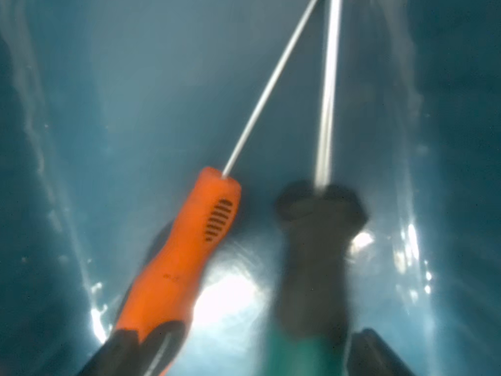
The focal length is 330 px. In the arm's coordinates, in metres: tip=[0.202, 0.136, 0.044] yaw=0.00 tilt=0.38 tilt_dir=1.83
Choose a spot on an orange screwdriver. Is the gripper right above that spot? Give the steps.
Orange screwdriver: at (182, 260)
Going straight down, the gripper lands at: (252, 290)
Error right in the picture: about -0.020 m
Error up in the picture: about 0.020 m
Picture right, in the arm's axes = (cos(yaw), sin(yaw)) = (cos(0.00), sin(0.00)) = (1.000, 0.000)
Picture up, in the arm's axes = (-sin(yaw), cos(yaw)) = (0.000, 1.000)
Move = error right * picture right + error up * picture up = -0.020 * (1.000, 0.000) + 0.020 * (0.000, 1.000) = (-0.020, 0.020) m
New position = tip + move = (0.202, 0.136) + (-0.020, 0.020) = (0.182, 0.156) m
Distance to move = sqrt((-0.020)^2 + 0.020^2) = 0.028 m
Lined up (within 0.02 m)? 0.028 >= 0.02, so no
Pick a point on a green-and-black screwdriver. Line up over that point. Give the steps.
Green-and-black screwdriver: at (310, 326)
Going straight down, the gripper lands at: (252, 290)
Error right in the picture: about 0.019 m
Error up in the picture: about 0.005 m (measured parallel to the ground, though from here the point appears below the landing spot)
Picture right, in the arm's axes = (cos(yaw), sin(yaw)) = (cos(0.00), sin(0.00)) = (1.000, 0.000)
Picture up, in the arm's axes = (-sin(yaw), cos(yaw)) = (0.000, 1.000)
Move = error right * picture right + error up * picture up = 0.019 * (1.000, 0.000) + 0.005 * (0.000, 1.000) = (0.019, 0.005) m
New position = tip + move = (0.202, 0.136) + (0.019, 0.005) = (0.221, 0.141) m
Distance to move = sqrt(0.019^2 + 0.005^2) = 0.01965 m
Lined up before the move (within 0.02 m)? 0.01965 < 0.02, so yes
